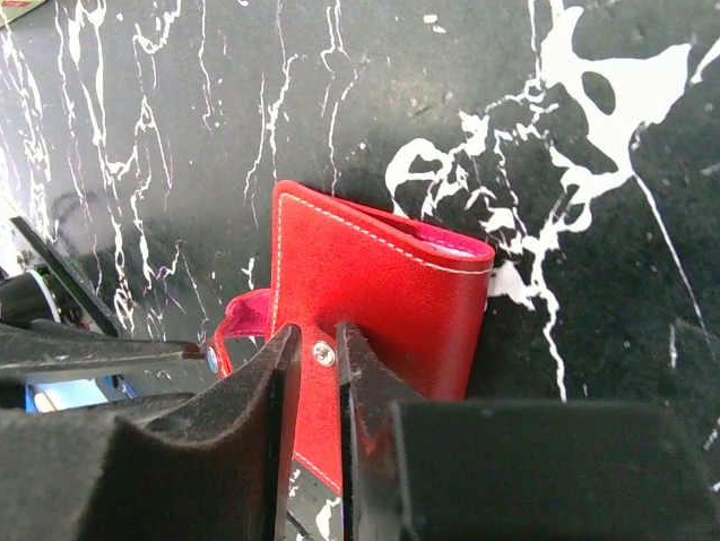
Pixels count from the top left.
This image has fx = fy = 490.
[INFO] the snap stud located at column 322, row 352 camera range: 15.6 centimeters
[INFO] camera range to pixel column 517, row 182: 11.6 centimeters
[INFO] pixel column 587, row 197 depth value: 10.7 centimeters
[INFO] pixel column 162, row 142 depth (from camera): 21.9 centimeters
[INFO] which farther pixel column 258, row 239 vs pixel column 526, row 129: pixel column 258, row 239
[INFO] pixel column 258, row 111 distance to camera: 16.9 centimeters
